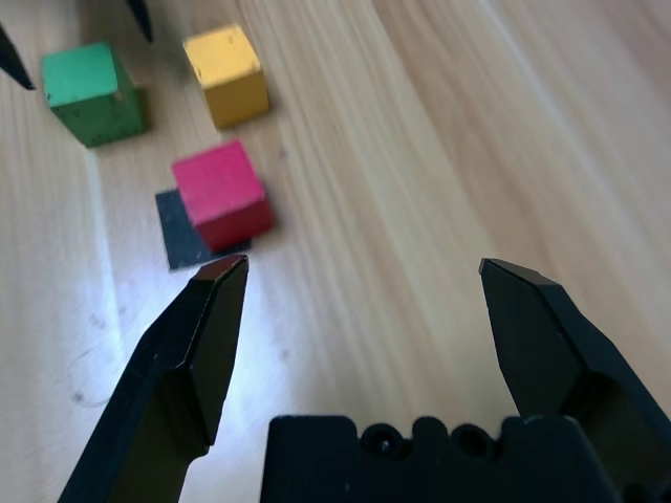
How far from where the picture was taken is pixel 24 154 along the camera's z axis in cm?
26.5

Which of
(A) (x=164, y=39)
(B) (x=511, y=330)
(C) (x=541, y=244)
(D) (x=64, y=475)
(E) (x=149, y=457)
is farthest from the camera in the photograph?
(A) (x=164, y=39)

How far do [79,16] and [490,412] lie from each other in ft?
1.281

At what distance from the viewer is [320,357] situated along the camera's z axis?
222 mm

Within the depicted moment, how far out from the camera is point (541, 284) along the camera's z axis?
0.329 ft

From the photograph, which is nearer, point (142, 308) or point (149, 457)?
point (149, 457)

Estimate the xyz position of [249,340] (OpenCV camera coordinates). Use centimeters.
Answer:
(-4.4, 4.8, 22.5)

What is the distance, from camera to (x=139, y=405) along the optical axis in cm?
7.1

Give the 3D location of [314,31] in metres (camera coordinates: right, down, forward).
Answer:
(-0.012, -0.168, 0.315)

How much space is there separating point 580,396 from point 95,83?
0.913ft

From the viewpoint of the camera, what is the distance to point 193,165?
21.6 centimetres

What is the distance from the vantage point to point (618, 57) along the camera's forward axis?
307 millimetres

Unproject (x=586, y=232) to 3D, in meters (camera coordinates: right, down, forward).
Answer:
(0.160, -0.012, 0.255)

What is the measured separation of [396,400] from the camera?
0.215 meters

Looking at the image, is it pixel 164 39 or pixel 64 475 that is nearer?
pixel 64 475

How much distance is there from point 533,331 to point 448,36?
289 mm

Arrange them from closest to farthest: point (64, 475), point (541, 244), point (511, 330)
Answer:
point (511, 330) → point (64, 475) → point (541, 244)

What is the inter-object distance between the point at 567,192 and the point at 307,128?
17.6 cm

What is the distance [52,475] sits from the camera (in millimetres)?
197

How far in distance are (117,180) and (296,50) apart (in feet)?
0.520

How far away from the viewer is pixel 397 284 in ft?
0.784

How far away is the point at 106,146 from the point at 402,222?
0.199m

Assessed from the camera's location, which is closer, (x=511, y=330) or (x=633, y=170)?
(x=511, y=330)
